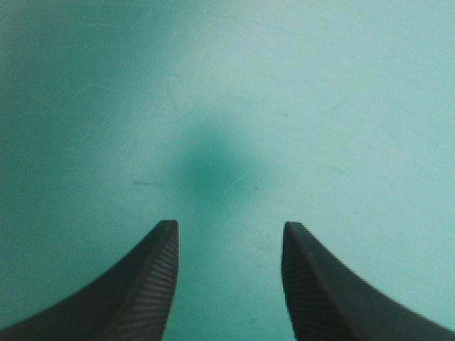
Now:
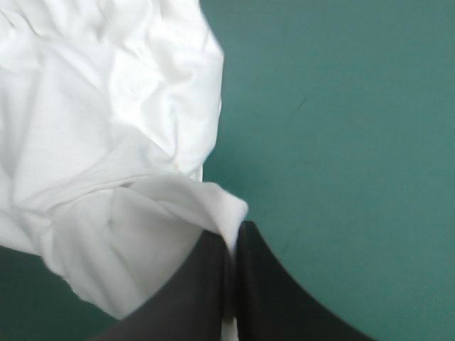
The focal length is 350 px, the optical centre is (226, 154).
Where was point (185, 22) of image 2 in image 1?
out of view
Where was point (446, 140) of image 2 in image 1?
out of view
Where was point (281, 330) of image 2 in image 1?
on the gripper
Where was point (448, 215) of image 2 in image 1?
out of view
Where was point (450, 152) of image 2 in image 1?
out of view
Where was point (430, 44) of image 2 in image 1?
out of view
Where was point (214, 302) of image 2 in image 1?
on the gripper
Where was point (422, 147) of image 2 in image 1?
out of view
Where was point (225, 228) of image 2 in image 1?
moved
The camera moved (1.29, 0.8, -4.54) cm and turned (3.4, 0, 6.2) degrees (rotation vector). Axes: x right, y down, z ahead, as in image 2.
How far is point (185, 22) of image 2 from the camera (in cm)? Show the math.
Match in image 1: out of view, so can't triangulate
Estimated depth ~ 26.4 cm
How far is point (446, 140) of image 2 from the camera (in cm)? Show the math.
Match in image 1: out of view, so can't triangulate
Estimated depth ~ 29.5 cm
